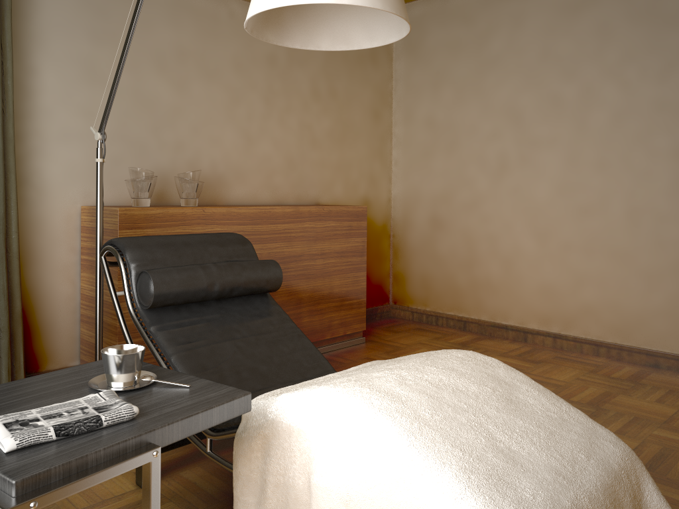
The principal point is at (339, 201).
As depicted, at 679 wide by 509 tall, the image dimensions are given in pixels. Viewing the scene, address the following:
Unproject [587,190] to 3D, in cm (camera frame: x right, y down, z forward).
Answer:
(153, -7, 361)

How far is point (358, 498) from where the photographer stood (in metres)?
1.22

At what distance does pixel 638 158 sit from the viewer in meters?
3.40

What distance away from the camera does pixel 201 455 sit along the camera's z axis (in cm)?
215

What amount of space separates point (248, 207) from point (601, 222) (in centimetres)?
212

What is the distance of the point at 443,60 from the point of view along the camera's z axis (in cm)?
435

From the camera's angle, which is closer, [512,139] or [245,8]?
[245,8]

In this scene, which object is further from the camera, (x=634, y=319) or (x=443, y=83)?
(x=443, y=83)

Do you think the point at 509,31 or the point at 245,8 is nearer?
the point at 245,8

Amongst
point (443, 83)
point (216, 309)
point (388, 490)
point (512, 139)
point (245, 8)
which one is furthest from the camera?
point (443, 83)

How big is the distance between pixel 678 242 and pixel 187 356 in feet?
9.05

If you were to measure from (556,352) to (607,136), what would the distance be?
1359mm

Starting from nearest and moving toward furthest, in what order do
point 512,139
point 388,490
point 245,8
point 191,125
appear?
point 388,490 < point 191,125 < point 245,8 < point 512,139

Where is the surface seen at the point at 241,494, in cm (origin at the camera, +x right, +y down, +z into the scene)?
(-25, 74, 148)

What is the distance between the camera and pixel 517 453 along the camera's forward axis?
1.25 meters

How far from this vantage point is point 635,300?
3.42 metres

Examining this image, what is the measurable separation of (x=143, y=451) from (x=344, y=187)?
130 inches

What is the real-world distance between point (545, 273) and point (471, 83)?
1.42m

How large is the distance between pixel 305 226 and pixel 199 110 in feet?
3.01

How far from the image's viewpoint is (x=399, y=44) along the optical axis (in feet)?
15.2

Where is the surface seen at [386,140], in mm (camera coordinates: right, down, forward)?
(376, -489, 4639)

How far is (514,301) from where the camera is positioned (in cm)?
395

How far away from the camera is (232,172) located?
3592 millimetres
